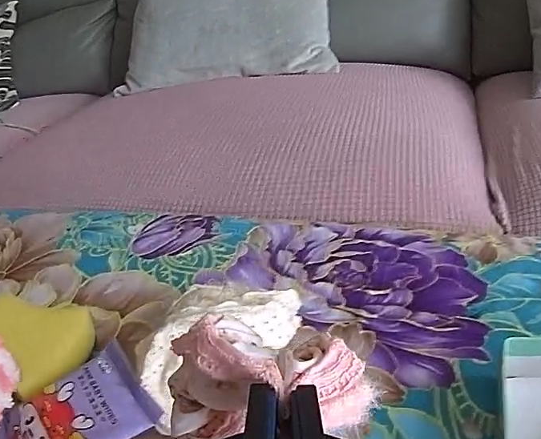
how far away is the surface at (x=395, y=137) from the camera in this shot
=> ~54.0 cm.
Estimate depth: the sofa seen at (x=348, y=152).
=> ~51.6 cm.
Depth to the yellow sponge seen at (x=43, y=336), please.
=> ~28.1 cm.
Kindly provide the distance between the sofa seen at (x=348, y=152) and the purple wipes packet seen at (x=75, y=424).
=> ~38.5 cm.
